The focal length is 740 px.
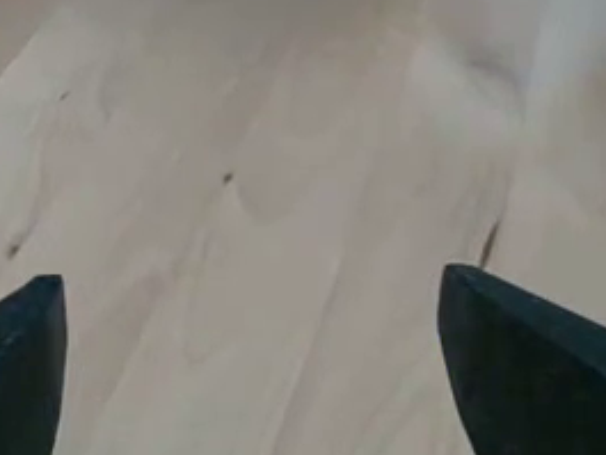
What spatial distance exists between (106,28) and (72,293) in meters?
0.12

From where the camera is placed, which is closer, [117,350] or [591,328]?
[591,328]

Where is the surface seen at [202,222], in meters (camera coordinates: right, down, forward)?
(-0.034, -0.002, 0.244)

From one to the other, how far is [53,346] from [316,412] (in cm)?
13.0

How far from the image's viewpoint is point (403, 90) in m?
0.30

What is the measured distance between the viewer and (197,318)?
0.22 metres

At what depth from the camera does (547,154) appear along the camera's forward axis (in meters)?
0.29

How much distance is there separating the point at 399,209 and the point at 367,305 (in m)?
0.04

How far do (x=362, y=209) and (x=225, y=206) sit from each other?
1.84 inches

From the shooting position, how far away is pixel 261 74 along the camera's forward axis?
29.0 centimetres

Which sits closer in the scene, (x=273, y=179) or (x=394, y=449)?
(x=394, y=449)

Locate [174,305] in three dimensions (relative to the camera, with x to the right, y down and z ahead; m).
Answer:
(-0.039, 0.024, 0.225)

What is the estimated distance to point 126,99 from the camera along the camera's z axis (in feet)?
0.89

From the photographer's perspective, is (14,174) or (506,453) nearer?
(506,453)

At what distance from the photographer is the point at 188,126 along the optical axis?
0.27 meters

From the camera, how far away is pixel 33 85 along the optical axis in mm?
266

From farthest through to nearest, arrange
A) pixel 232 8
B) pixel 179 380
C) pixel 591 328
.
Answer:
pixel 232 8
pixel 179 380
pixel 591 328

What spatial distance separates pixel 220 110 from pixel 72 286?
9.1 centimetres

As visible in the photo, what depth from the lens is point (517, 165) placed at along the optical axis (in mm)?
284

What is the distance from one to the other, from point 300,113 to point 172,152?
0.172 ft

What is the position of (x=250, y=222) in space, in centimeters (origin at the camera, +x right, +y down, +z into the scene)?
(-1.8, -0.2, 24.8)

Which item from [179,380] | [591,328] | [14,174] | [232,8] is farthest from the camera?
[232,8]

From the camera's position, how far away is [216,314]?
226mm
